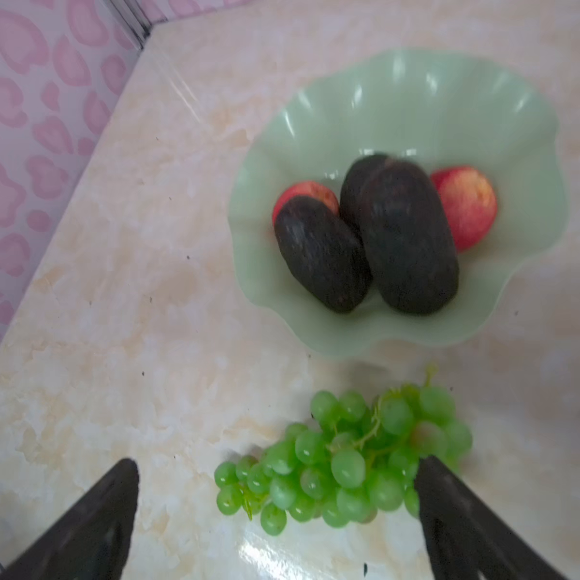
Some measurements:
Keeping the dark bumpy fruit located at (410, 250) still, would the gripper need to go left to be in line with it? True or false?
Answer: false
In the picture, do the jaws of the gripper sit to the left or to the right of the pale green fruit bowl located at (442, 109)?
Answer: left
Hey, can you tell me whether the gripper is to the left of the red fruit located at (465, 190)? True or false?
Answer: true
